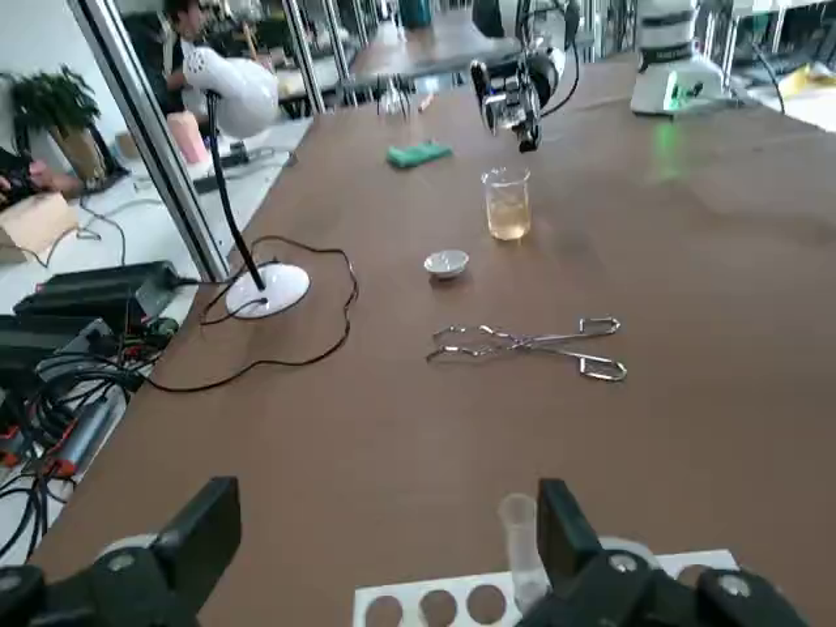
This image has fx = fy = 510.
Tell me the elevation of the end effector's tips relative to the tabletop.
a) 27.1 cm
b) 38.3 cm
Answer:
a)
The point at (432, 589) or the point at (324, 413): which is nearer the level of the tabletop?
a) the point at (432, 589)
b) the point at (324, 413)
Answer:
b)
